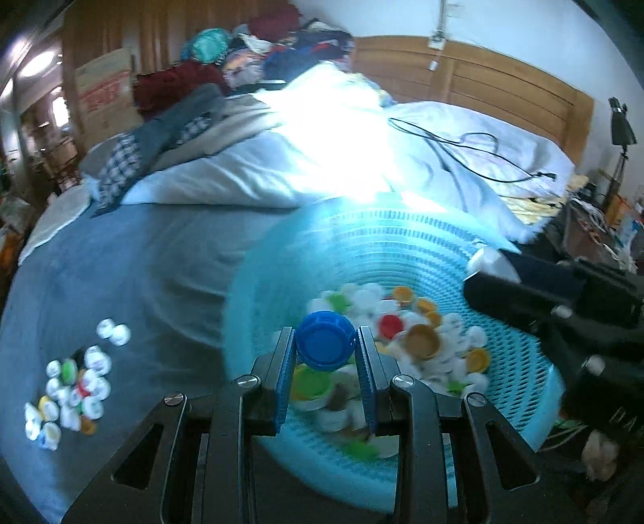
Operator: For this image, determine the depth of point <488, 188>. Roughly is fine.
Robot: 43 centimetres
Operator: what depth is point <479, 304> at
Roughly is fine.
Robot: 9 centimetres
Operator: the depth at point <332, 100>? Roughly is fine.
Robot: 87 centimetres
